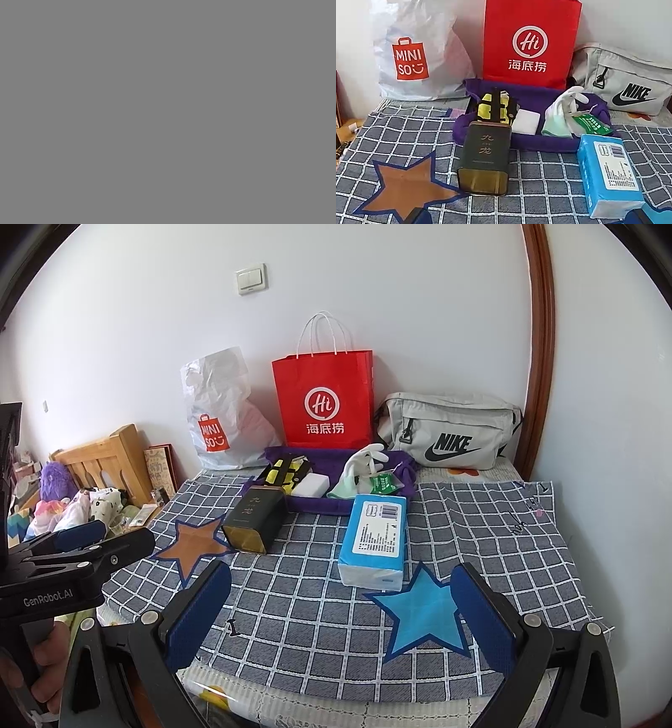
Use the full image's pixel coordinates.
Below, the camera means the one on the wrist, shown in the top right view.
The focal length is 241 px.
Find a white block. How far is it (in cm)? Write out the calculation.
Pixel: (527, 122)
Opposite edges: (514, 119), (537, 126)
Span in pixels = √((537 - 514)² + (126 - 119)²) = 24 px
Real span ≈ 5.1 cm
Depth = focal length × real span / span in pixels = 241 × 5.1 / 24 = 51.2 cm
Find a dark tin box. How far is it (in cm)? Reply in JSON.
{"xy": [486, 159], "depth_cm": 36.7}
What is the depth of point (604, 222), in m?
0.38
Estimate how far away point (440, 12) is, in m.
0.42
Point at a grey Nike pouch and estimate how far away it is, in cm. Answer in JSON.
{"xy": [630, 83], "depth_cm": 61.5}
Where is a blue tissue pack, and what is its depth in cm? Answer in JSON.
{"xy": [608, 174], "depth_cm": 38.4}
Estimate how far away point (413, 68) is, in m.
0.48
